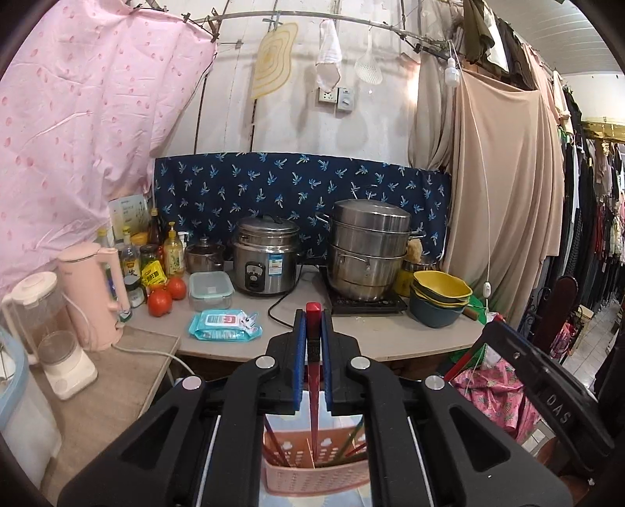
In terms of depth, which comes first from the camera: point (345, 385) or the counter at (391, 332)? Reply in plain English.
=> It's point (345, 385).
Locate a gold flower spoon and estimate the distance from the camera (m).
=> I'd need a view that shows the gold flower spoon, and this one doesn't.
